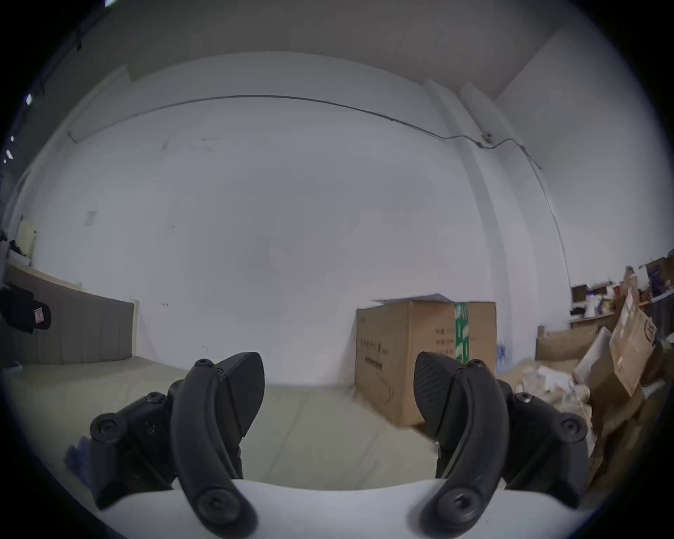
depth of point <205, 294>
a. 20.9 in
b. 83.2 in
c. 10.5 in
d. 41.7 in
d.
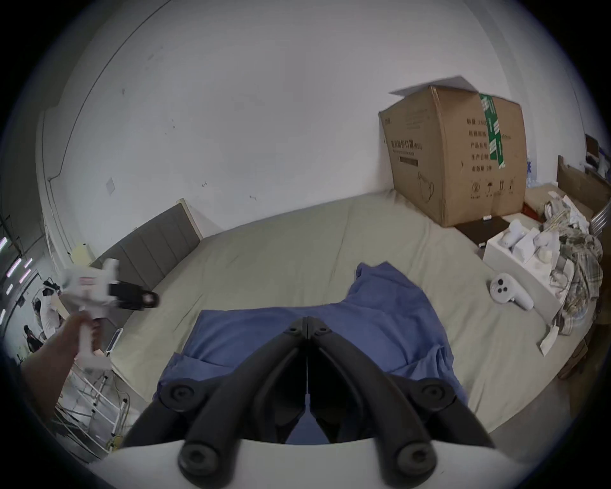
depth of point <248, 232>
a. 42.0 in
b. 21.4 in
a.
